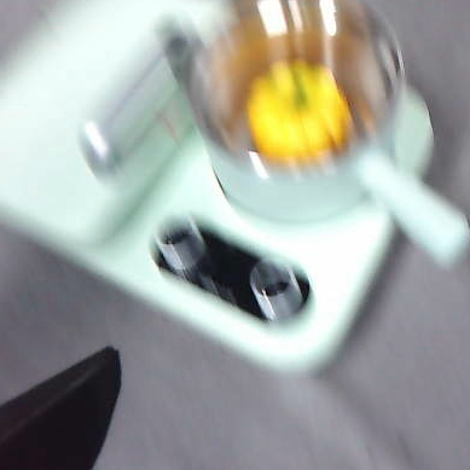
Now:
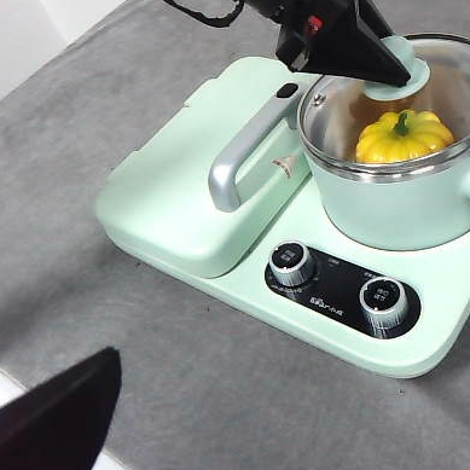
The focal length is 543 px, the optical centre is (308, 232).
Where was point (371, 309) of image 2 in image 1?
[263, 294]
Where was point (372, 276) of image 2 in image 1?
[262, 255]
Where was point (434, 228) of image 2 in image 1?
[327, 212]
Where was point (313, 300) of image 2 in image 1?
[203, 281]
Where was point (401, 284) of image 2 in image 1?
[291, 266]
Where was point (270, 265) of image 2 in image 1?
[155, 239]
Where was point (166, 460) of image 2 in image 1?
hidden
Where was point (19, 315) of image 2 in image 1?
out of view
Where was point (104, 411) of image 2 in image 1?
on the gripper
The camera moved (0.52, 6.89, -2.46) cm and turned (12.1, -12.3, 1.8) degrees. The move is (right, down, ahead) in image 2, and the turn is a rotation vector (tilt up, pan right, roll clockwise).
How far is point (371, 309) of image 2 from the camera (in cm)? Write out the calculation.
Same point in image 1: (263, 294)
Lens distortion: small
Without the rotation = (263, 294) rotated by (-12.1, 12.3, -1.8) degrees = (385, 416)
Parallax in y = 416 - 309 = 107 px
Pixels from centre = 416 - 232 = 184 px
Depth = (focal length * move down - pixels from centre * move ahead) / parallax = (543 * 6.89 - 184 * (-2.46)) / 107 = (3741.27 - (-452.64)) / 107 = 4193.91 / 107 = 39.2 cm
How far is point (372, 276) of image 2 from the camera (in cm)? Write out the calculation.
Same point in image 1: (262, 255)
Lens distortion: small
Without the rotation = (262, 255) rotated by (-12.1, 12.3, -1.8) degrees = (383, 373)
Parallax in y = 373 - 276 = 97 px
Pixels from centre = 373 - 232 = 141 px
Depth = (focal length * move down - pixels from centre * move ahead) / parallax = (543 * 6.89 - 141 * (-2.46)) / 97 = (3741.27 - (-346.86)) / 97 = 4088.13 / 97 = 42.1 cm
